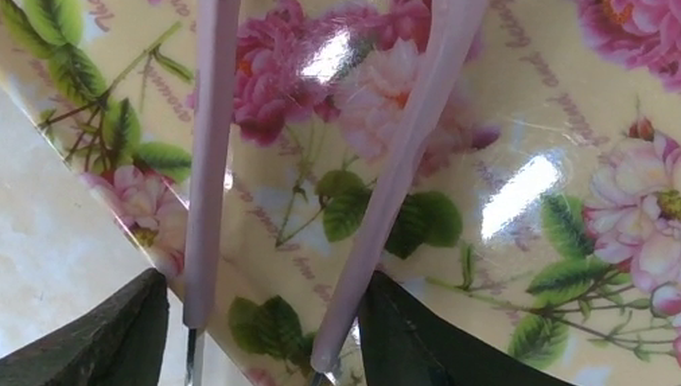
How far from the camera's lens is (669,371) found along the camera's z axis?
6.05 inches

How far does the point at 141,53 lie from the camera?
5.69 inches

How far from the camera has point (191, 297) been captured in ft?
0.46

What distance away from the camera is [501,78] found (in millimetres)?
138

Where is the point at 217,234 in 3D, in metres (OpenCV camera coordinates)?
(-0.031, 0.010, 0.141)

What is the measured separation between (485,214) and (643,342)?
52 millimetres

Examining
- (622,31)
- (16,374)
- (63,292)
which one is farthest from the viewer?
(63,292)

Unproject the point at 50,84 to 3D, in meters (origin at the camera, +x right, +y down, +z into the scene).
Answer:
(-0.075, -0.028, 0.143)

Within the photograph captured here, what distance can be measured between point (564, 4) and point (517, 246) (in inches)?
2.24

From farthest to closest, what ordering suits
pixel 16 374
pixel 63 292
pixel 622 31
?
pixel 63 292
pixel 622 31
pixel 16 374

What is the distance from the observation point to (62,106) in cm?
14.3

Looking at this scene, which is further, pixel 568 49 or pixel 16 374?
pixel 568 49

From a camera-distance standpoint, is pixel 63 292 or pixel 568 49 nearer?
pixel 568 49

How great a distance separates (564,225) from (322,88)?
67 mm

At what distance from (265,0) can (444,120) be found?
2.02 inches

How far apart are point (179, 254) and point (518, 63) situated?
0.10 meters

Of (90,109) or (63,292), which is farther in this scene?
(63,292)

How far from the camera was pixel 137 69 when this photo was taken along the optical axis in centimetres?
14.6

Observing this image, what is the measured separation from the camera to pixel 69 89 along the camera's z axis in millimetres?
146

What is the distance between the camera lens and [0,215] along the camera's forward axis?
0.16 m

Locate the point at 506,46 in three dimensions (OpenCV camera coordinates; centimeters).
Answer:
(3.7, -3.3, 13.6)

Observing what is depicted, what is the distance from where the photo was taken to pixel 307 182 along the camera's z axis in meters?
0.15

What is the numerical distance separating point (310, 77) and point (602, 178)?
73 mm
